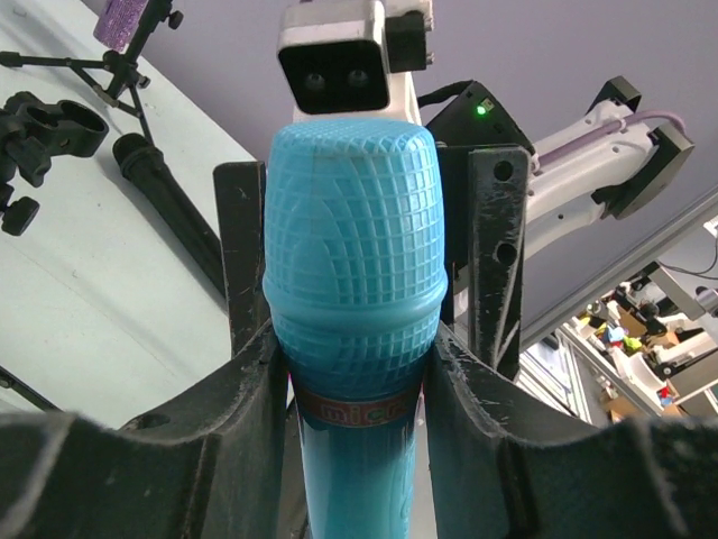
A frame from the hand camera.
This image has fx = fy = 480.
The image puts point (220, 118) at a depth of 84 cm.
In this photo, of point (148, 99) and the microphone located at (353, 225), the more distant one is point (148, 99).
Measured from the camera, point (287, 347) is 11 cm away.
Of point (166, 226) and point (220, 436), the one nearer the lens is point (220, 436).
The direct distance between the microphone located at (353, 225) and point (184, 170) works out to 60 cm.
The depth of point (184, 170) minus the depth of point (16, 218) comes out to 39 cm.
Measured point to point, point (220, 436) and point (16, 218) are 24 cm apart.
